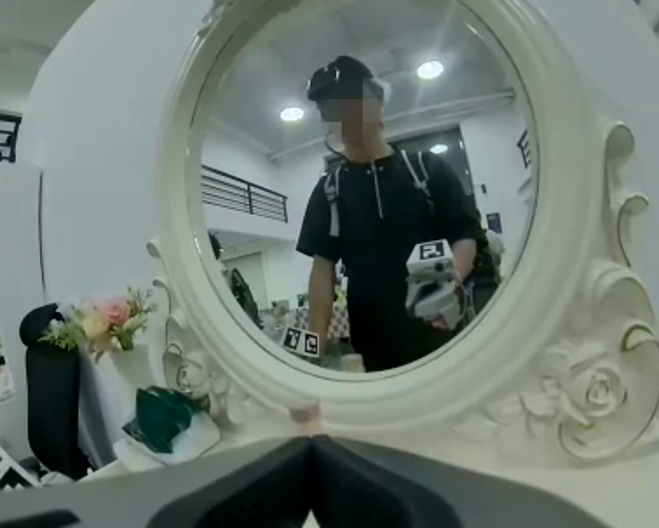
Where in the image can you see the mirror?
(353, 157)

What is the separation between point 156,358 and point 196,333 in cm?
16.4

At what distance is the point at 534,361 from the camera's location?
0.633 feet

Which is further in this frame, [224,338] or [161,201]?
[161,201]

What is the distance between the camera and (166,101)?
0.364 metres

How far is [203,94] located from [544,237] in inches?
19.75

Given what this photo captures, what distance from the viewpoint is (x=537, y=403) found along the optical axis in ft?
0.625

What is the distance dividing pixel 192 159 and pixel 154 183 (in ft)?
0.247

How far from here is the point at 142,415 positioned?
0.292 meters

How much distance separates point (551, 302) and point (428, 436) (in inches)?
6.80

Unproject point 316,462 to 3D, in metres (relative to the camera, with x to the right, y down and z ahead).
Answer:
(-0.004, 0.078, 0.086)

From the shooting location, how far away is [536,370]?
193 millimetres

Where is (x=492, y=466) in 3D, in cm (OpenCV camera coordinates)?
(17.5, 20.0, 20.2)

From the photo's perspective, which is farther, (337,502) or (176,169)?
(176,169)

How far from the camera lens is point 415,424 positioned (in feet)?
0.741

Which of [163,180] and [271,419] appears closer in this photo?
[271,419]

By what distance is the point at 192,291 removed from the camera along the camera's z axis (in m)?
0.343

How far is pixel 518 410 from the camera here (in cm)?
19.8
